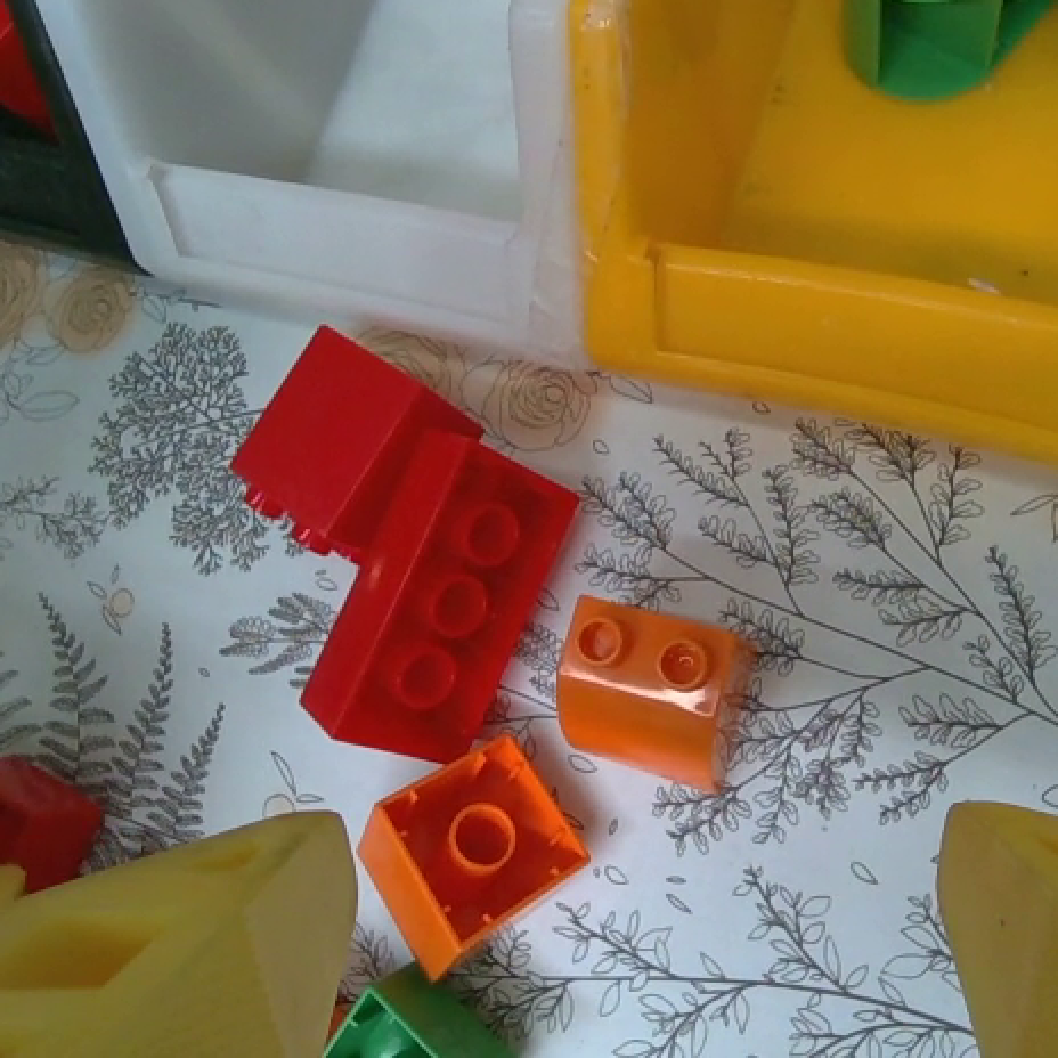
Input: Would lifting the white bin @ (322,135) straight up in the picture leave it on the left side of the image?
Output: Yes.
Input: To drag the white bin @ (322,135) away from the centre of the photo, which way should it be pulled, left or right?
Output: Left.
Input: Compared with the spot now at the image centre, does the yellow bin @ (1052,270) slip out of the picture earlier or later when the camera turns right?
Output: Later.
